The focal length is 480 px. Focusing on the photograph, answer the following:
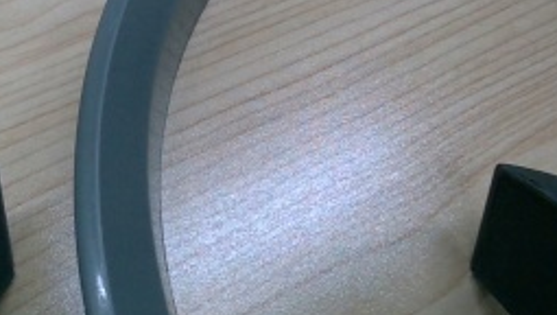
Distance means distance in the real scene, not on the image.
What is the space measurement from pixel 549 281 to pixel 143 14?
83 millimetres

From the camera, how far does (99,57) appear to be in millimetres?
85

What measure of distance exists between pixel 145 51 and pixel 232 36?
0.115 feet

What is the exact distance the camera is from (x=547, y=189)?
0.078 m

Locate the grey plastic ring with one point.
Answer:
[114,197]

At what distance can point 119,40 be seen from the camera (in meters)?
0.087

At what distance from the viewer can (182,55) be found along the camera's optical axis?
11.5cm

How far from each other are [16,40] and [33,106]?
20 millimetres

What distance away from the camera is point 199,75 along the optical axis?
0.114m

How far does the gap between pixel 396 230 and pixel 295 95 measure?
3.8 centimetres

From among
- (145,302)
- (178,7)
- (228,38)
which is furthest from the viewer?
(228,38)

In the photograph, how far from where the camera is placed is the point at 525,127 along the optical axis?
0.120 m

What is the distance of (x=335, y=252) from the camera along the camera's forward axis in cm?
9.9

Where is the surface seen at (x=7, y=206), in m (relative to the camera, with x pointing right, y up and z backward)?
(-0.057, -0.010, -0.093)

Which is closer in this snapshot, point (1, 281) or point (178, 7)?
point (1, 281)

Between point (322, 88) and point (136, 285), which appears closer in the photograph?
point (136, 285)

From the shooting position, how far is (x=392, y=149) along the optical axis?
112mm

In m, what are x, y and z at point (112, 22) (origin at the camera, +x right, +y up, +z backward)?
(-0.032, 0.026, -0.088)
